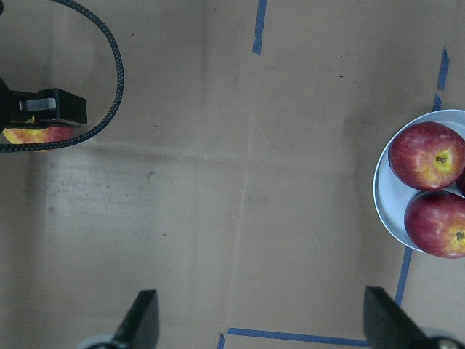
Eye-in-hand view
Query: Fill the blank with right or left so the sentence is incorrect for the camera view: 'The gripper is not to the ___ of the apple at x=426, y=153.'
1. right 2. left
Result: 2. left
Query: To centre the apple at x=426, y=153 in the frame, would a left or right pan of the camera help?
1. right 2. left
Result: 1. right
